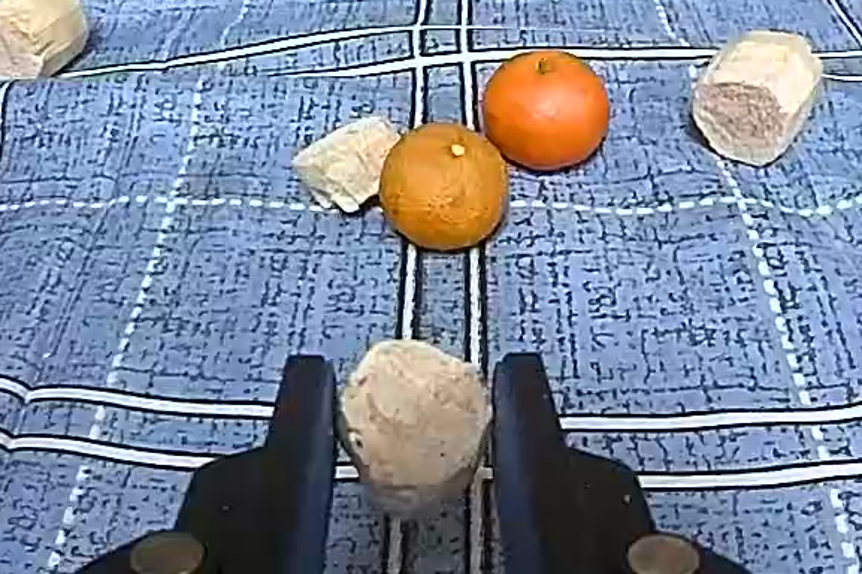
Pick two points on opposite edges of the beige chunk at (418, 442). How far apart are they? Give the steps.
Actual size ≈ 2.4 cm
Edges: (406, 339), (427, 512)
Apparent size = √((427 - 406)² + (512 - 339)²) = 174 px
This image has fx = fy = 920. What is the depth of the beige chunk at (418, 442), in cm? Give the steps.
Depth = focal length × actual size / apparent size = 920 × 2.4 / 174 = 12.7 cm
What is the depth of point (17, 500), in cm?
17.7
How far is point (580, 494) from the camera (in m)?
0.089
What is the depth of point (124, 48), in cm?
33.4
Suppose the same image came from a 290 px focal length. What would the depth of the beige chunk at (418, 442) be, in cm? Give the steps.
Depth = focal length × actual size / apparent size = 290 × 2.4 / 174 = 4.0 cm
